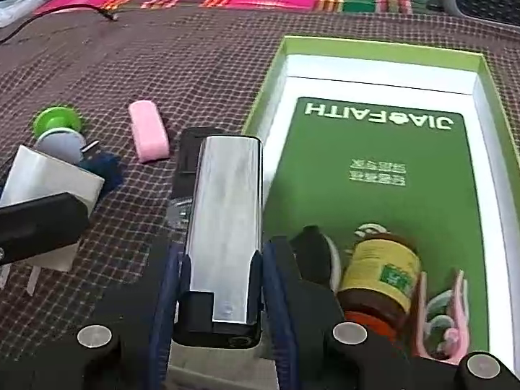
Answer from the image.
The silver metal bar at (224, 238) width (cm)?
2.1 centimeters
